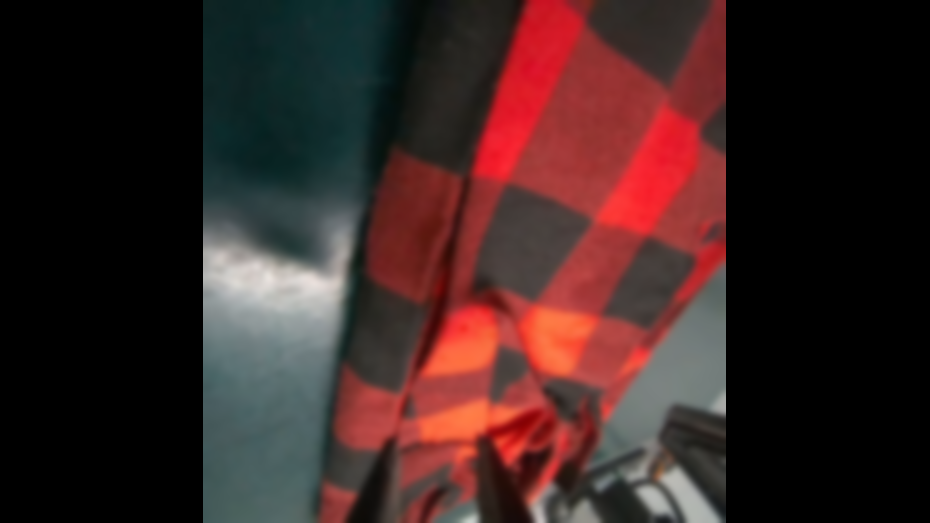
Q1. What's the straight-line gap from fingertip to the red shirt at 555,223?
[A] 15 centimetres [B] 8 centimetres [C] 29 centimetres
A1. [B]

